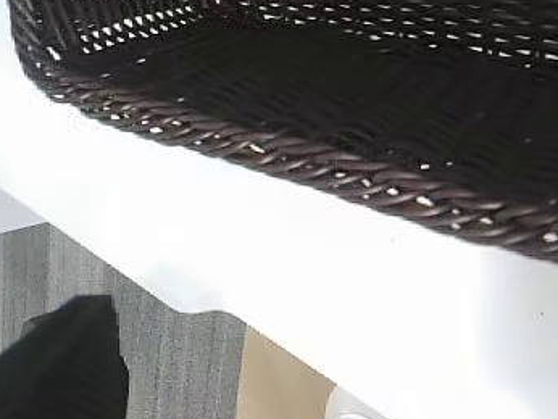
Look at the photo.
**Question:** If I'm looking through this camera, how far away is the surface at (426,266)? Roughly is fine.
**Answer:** Somewhere near 16in.

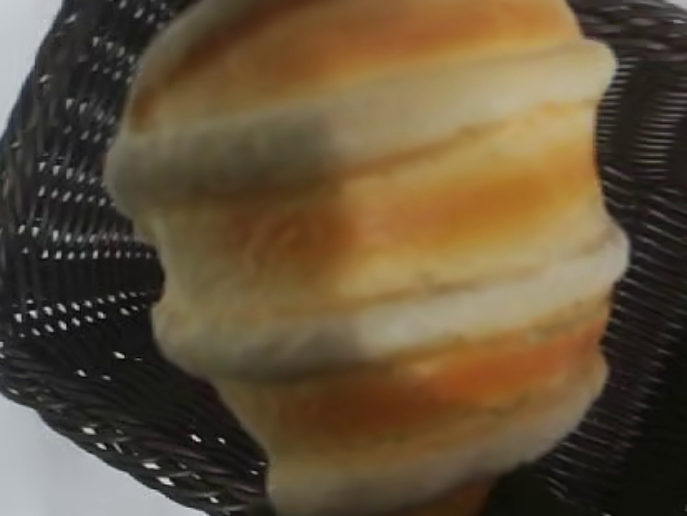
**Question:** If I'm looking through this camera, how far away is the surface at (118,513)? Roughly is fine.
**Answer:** Somewhere near 13in.

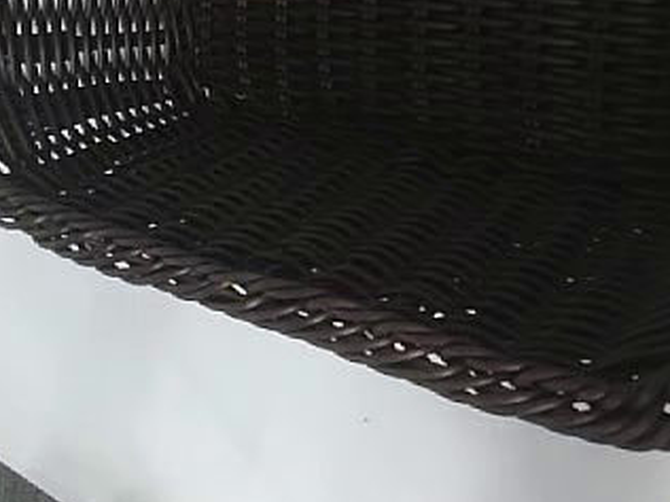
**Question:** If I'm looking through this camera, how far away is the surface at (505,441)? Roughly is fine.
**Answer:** Somewhere near 15in.

